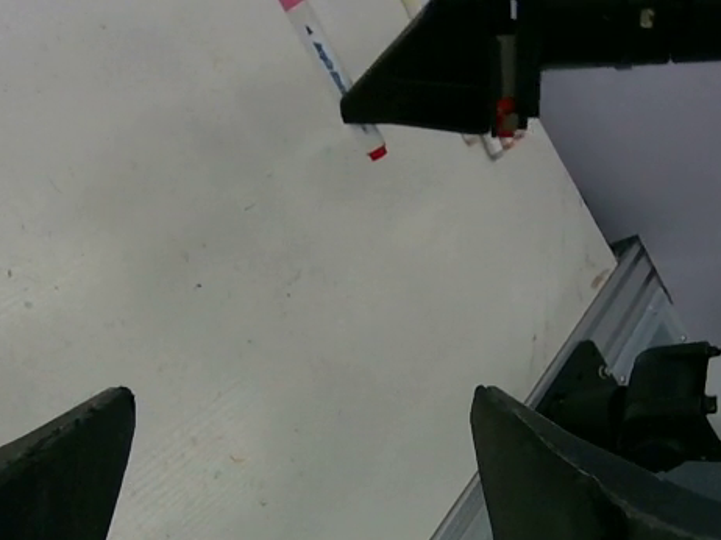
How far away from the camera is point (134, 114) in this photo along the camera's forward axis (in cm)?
38.5

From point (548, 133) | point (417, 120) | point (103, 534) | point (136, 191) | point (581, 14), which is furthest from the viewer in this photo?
point (548, 133)

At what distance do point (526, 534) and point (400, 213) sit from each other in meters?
0.417

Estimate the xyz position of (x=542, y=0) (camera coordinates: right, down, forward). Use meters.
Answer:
(0.073, -0.108, 0.249)

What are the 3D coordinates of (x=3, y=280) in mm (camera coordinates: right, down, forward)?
(-188, 5, 313)

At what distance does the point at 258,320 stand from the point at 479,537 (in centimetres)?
24.7

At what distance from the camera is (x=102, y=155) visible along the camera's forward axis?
36.5cm

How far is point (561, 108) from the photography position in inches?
28.23

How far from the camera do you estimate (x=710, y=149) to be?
65.1cm

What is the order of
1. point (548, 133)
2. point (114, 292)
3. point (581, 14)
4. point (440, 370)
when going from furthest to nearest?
1. point (548, 133)
2. point (440, 370)
3. point (114, 292)
4. point (581, 14)

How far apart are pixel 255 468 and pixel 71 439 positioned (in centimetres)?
28.3

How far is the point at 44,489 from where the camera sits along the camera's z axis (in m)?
0.095

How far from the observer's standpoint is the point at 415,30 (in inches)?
11.32

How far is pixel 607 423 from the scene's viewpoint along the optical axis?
1.599ft

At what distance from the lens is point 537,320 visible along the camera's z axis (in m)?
0.594

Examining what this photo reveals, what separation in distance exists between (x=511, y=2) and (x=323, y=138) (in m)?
0.238

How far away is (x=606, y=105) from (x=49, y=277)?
0.601 m

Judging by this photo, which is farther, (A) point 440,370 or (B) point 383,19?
(B) point 383,19

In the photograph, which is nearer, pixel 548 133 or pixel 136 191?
pixel 136 191

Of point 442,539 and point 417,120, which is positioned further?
point 442,539

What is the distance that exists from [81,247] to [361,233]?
0.211 m

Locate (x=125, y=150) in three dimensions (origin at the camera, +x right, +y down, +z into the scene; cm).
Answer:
(-14.6, -7.4, 37.4)

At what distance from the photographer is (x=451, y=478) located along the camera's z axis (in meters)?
0.473
